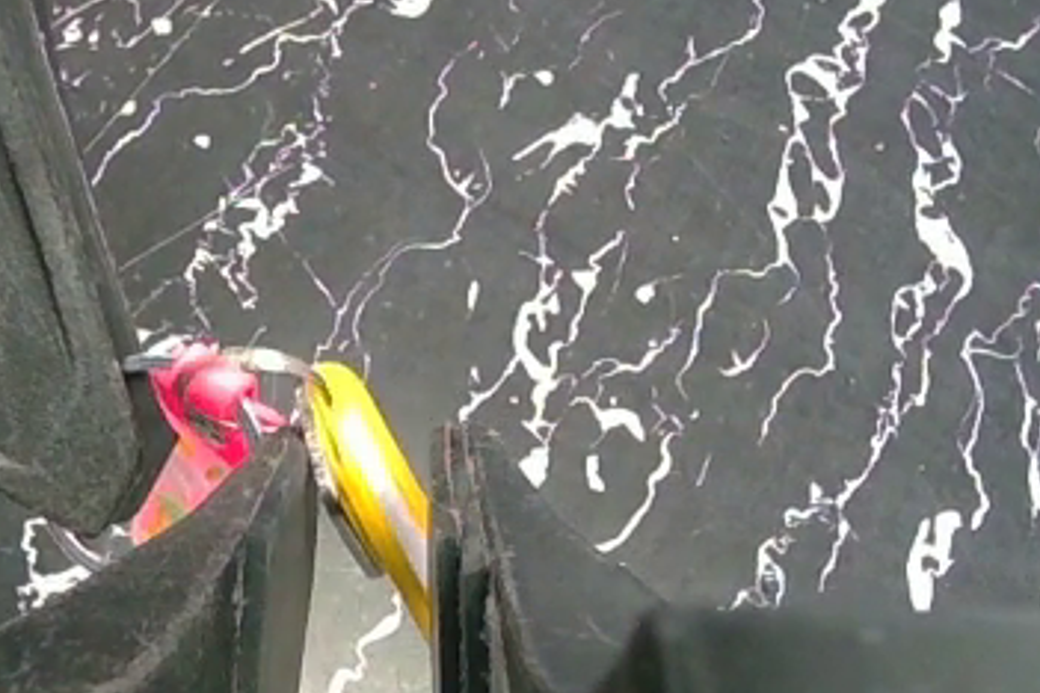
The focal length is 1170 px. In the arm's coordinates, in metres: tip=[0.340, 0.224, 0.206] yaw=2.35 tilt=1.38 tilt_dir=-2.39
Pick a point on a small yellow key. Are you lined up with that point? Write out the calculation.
Small yellow key: at (377, 507)
Going straight down, the gripper lands at: (371, 444)
Error right in the picture ≈ 0.001 m
Error up in the picture ≈ -0.009 m
Picture right, in the arm's axes = (cos(yaw), sin(yaw)) = (cos(2.35), sin(2.35)) = (-0.703, 0.711)
Picture up, in the arm's axes = (-sin(yaw), cos(yaw)) = (-0.711, -0.703)
Move = error right * picture right + error up * picture up = 0.001 * (-0.703, 0.711) + (-0.009) * (-0.711, -0.703) = (0.006, 0.007) m
New position = tip + move = (0.340, 0.224) + (0.006, 0.007) = (0.346, 0.231) m
Length of the move = sqrt(0.006^2 + 0.007^2) = 0.009 m
Lined up (within 0.02 m)? 0.009 < 0.02, so yes
